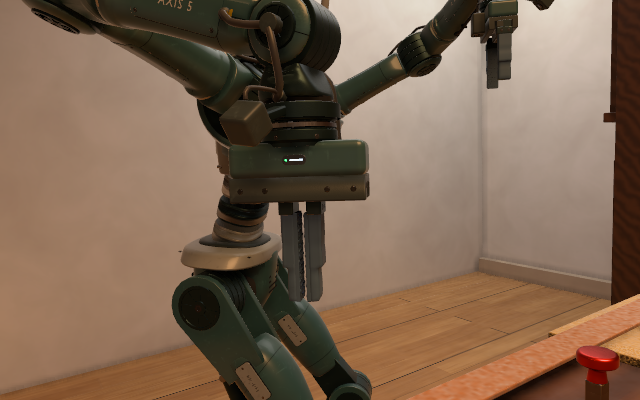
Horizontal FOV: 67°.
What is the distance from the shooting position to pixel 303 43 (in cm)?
36.0

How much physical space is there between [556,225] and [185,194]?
8.793 ft

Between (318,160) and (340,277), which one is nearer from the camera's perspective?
(318,160)

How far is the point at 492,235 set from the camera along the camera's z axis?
4.056m

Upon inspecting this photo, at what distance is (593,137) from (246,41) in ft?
11.541

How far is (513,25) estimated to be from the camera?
2.632ft

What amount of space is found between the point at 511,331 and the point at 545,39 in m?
2.156

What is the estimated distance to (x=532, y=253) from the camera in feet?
12.348

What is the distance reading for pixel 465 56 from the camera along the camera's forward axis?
388.7 cm

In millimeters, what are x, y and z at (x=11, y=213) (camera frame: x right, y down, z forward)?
(-1421, 62, 2214)

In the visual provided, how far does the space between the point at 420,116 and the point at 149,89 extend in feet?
6.563

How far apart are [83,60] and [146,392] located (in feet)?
5.275

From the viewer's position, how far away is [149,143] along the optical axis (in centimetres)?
254.0

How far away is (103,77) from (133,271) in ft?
3.287

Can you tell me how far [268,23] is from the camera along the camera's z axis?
1.162ft

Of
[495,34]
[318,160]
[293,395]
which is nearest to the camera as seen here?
[318,160]

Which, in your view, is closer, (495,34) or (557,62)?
(495,34)

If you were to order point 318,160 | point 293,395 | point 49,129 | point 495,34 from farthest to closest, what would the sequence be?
point 49,129, point 293,395, point 495,34, point 318,160

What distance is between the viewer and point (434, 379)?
2.217 m

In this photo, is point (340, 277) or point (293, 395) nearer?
point (293, 395)

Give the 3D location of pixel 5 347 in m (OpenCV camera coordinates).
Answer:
(-1.460, 0.685, 2.231)

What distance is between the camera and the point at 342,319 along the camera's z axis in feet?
10.048

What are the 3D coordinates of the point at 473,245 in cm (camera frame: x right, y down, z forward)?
(130.4, 38.6, 408.2)
